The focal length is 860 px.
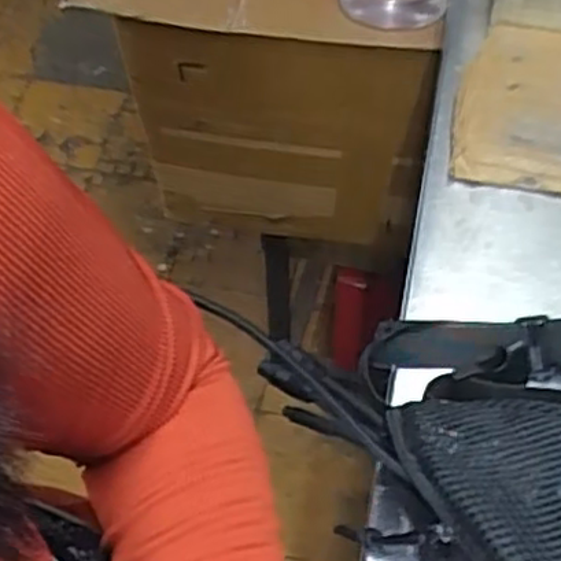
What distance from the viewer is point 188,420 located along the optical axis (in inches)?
13.74

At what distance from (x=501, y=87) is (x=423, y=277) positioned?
14.7 cm

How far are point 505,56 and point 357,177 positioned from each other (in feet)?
1.039

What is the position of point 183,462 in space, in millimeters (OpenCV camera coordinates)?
(-39, 73, 341)

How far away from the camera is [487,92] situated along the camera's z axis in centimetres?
53.8

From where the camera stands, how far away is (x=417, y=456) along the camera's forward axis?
35.0 cm

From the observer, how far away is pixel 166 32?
742mm

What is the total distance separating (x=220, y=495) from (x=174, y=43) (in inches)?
20.14

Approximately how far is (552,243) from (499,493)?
19.5 cm

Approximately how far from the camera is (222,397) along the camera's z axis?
1.206ft

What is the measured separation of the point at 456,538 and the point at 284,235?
65.2cm

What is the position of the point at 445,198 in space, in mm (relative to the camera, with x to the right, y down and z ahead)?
(97, -48, 509)

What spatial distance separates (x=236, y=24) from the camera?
2.348ft

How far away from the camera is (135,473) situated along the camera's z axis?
344 mm

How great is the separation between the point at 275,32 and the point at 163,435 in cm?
45.0

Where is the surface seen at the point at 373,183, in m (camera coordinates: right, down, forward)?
(0.093, -0.097, 0.860)

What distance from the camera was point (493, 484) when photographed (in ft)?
1.092

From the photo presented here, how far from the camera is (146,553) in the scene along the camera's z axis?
328 mm
